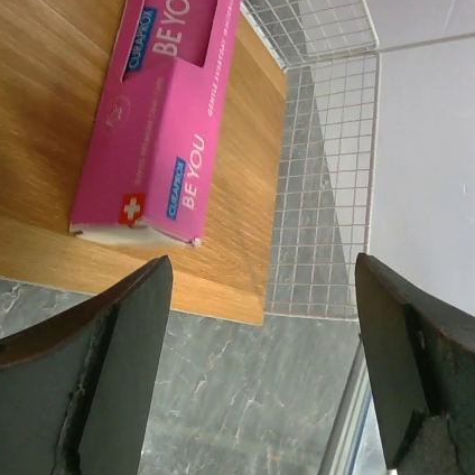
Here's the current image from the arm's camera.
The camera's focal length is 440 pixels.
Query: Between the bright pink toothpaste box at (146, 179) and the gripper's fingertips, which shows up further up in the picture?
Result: the bright pink toothpaste box at (146, 179)
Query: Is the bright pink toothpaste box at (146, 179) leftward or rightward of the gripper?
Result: left
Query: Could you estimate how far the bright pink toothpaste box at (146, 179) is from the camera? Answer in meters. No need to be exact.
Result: 0.14
